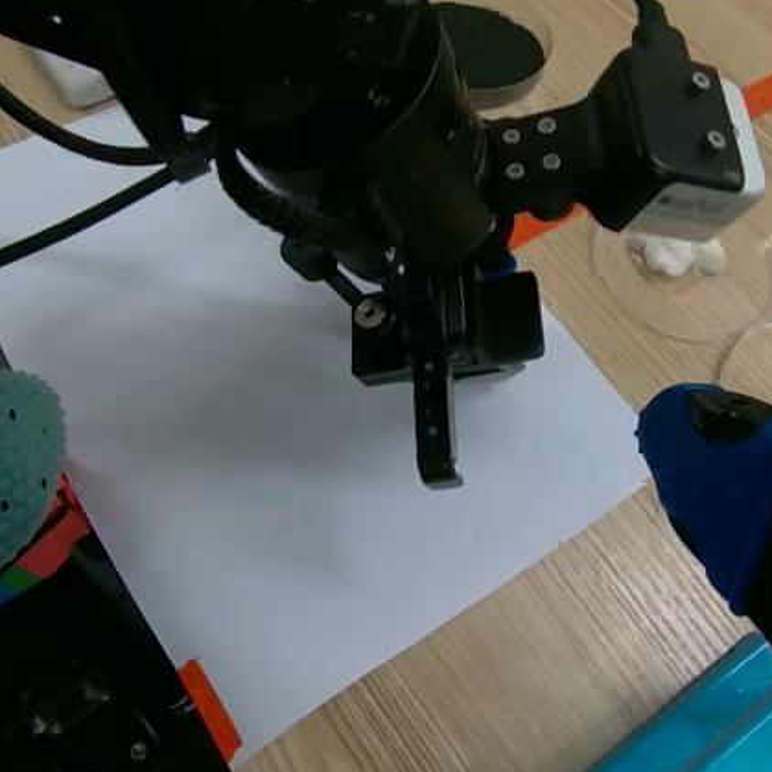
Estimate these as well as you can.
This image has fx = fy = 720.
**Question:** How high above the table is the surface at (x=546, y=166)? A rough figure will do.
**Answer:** 130 mm

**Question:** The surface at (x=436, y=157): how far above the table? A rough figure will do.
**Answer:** 145 mm

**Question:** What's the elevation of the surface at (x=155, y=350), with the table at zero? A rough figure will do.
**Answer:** 0 mm

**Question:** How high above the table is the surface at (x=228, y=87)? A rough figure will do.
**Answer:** 172 mm

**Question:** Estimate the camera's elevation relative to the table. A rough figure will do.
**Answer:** 276 mm

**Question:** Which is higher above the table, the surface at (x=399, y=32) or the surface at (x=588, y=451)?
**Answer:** the surface at (x=399, y=32)

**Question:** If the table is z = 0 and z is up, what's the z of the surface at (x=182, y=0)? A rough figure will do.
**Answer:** 188 mm

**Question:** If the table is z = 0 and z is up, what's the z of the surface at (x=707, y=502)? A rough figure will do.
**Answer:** 186 mm

